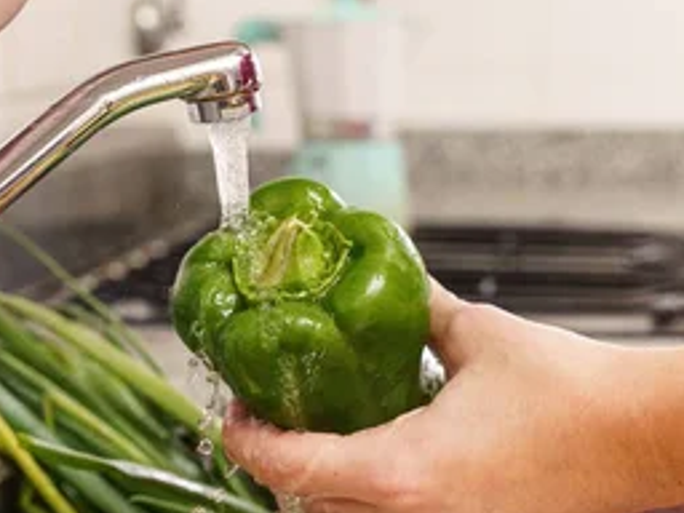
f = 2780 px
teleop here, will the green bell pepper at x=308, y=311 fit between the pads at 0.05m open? no
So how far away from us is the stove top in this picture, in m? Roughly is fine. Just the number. 1.8
